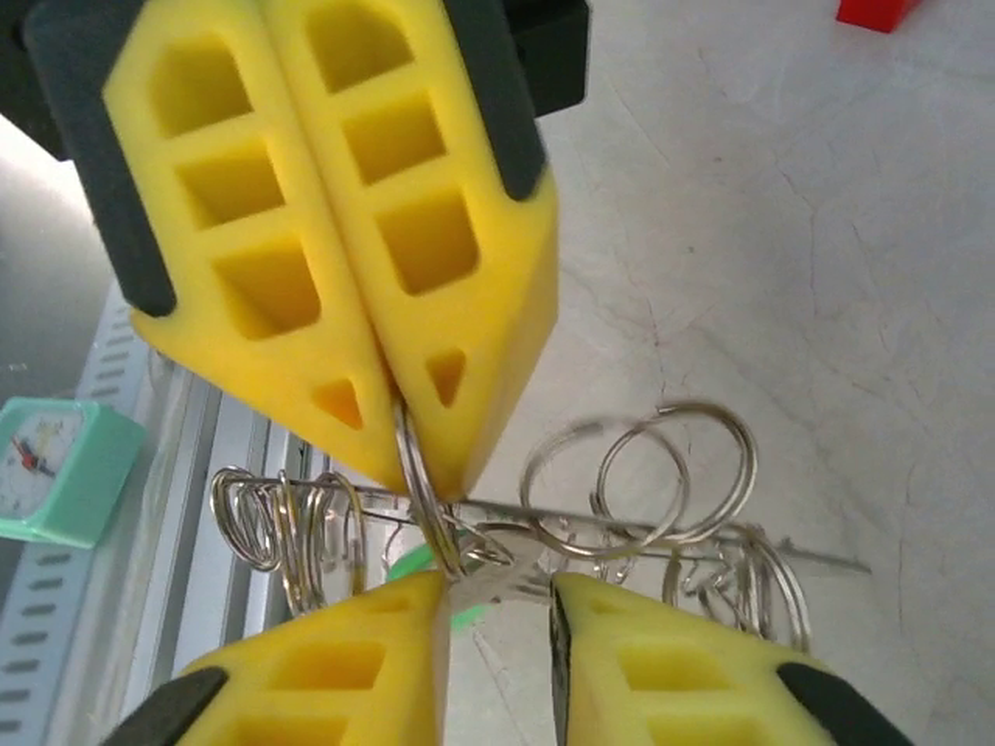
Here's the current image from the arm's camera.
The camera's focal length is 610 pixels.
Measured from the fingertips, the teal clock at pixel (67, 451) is 0.26 meters away.
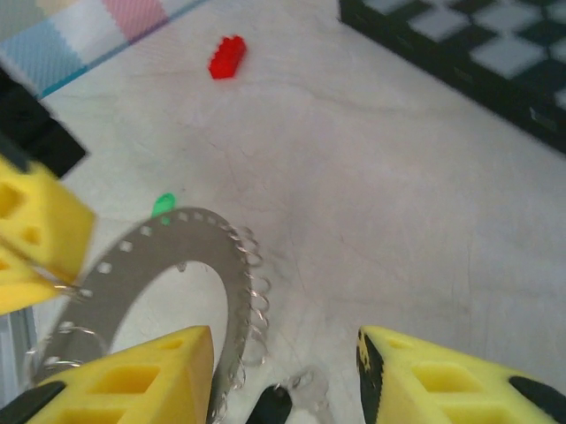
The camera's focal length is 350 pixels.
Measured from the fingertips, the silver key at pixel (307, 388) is 0.15 meters away.
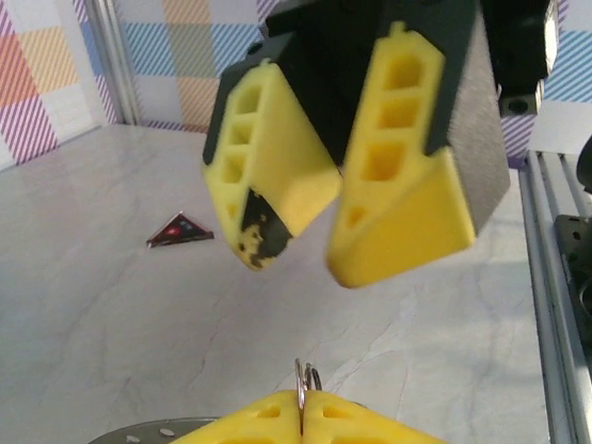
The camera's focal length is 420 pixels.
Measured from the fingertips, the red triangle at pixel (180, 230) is 0.39 meters away.
